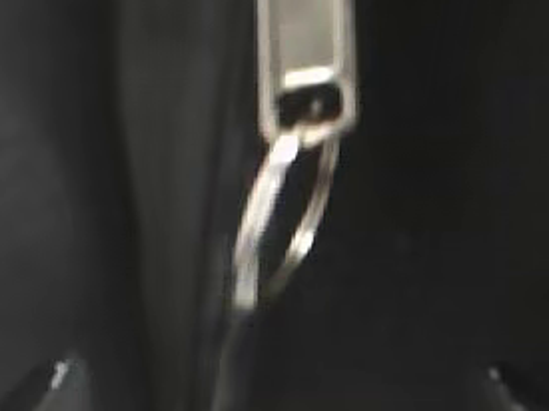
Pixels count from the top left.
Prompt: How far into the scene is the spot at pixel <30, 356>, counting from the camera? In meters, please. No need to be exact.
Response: 0.17 m

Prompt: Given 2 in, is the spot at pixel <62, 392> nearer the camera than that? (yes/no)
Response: No

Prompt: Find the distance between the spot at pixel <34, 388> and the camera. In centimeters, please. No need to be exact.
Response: 11 cm

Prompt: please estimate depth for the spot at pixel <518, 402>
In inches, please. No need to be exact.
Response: 4 in

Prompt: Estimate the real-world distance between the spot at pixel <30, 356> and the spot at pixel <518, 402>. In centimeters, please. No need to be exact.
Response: 9 cm

